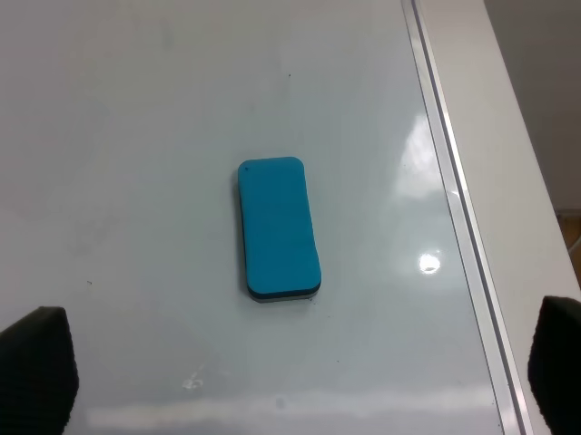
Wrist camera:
Planning a pinch grasp on the eraser: how wide is it (centimeters)? Format: JSON
=> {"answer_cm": 5.5}
